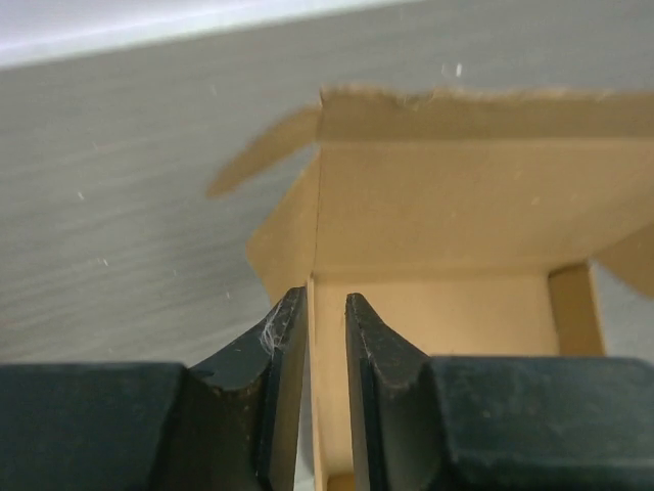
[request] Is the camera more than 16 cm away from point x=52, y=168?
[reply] Yes.
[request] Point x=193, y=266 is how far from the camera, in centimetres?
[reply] 38.5 cm.
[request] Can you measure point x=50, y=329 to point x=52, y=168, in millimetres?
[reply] 154 mm.
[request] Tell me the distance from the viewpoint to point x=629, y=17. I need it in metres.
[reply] 0.499 m.
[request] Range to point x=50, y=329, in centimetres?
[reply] 36.0 cm.
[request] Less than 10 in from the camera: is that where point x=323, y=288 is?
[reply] No.
